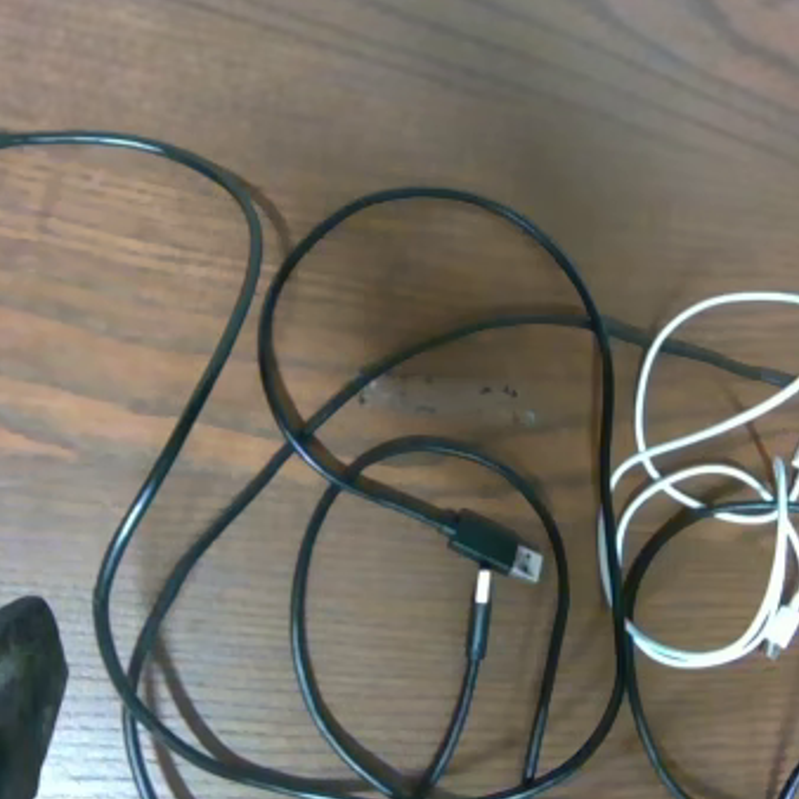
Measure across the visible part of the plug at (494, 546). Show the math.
True span ≈ 4.1 cm
Edge pixels: (455, 527), (540, 569)
Span in pixels = √((540 − 455)² + (569 − 527)²) = 95 px
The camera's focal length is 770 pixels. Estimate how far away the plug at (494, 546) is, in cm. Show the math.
Depth = focal length × true span / span in pixels = 770 × 4.1 / 95 = 33.2 cm
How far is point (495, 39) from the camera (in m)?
0.37
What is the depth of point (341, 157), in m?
0.34
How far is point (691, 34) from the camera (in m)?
0.40
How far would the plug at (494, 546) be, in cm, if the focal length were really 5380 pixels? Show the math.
Depth = focal length × true span / span in pixels = 5380 × 4.1 / 95 = 232.2 cm
